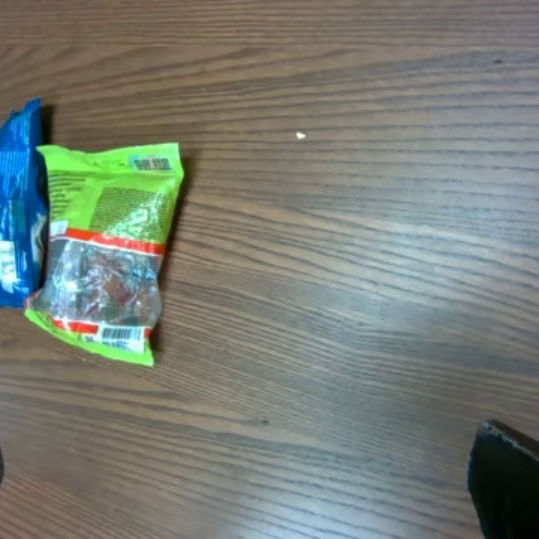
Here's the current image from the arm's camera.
(1) Which way should the wrist shift in the image, left or right, to go from hovering above the blue packet at 15,186 to hovering above the green packet at 114,187?
Solution: Right
(2) Suppose a detector swapped the horizontal pixel positions of the green packet at 114,187 and the blue packet at 15,186, with x growing rightward. Would the x-value it gives the blue packet at 15,186 be too large or too small?
Solution: Too large
